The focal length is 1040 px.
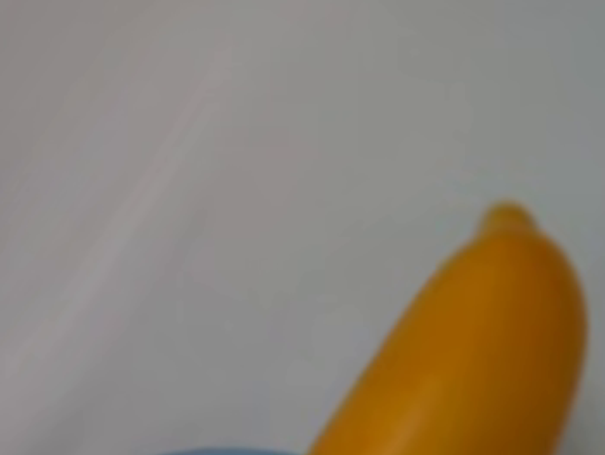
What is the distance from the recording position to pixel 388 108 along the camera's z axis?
0.371 m

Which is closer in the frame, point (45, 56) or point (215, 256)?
point (215, 256)

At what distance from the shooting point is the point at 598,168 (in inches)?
12.96

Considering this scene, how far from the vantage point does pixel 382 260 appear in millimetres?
329

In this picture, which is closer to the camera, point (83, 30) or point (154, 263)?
point (154, 263)

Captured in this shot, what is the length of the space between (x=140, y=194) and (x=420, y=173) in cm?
10.2

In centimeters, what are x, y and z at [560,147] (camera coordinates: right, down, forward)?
(8.4, -2.6, 33.8)

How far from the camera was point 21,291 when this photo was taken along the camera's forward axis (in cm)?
36.3

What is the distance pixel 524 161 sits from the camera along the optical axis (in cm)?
33.9

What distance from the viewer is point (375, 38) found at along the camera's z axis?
39.4 centimetres

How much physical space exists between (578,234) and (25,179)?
8.11 inches

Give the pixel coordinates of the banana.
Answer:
(429, 452)

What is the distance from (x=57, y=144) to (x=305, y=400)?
0.161 metres

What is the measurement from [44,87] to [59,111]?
0.062 ft

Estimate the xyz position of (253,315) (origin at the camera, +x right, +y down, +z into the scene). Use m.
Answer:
(-0.016, 0.028, 0.329)

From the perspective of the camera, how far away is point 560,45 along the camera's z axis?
366 millimetres

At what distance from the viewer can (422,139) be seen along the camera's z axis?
357mm
